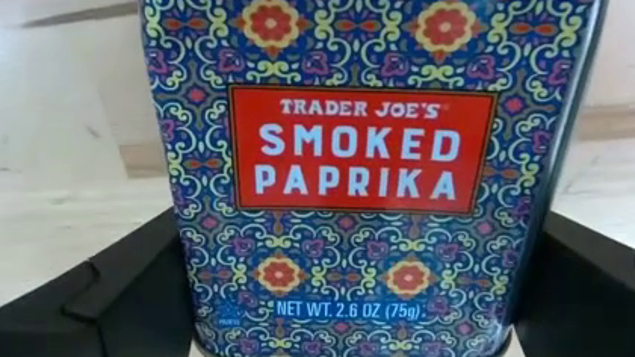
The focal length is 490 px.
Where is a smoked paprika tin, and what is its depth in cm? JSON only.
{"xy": [371, 17], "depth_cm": 6.1}
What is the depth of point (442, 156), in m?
0.072
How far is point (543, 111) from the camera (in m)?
0.067
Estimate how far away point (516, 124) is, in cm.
6.9
